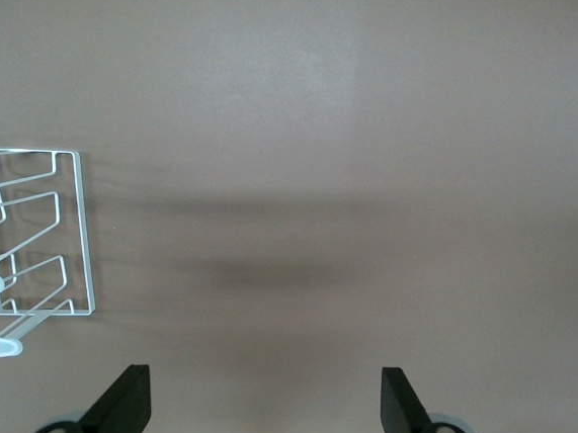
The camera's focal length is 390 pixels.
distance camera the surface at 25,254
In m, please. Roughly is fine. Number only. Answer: 0.54
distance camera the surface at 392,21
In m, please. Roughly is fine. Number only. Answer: 0.48
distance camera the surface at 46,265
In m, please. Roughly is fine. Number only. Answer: 0.54
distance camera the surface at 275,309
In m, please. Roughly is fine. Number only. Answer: 0.56
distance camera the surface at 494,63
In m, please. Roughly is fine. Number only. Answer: 0.49
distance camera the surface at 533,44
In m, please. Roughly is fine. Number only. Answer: 0.49
